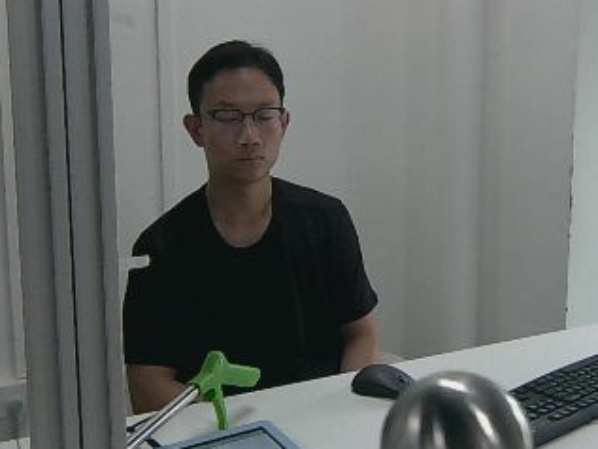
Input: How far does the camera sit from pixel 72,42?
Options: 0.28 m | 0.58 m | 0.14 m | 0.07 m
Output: 0.58 m
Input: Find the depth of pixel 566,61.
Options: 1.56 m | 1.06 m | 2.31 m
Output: 2.31 m
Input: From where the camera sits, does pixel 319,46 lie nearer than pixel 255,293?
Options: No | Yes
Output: No
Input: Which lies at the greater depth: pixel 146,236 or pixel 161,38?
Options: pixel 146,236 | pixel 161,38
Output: pixel 161,38
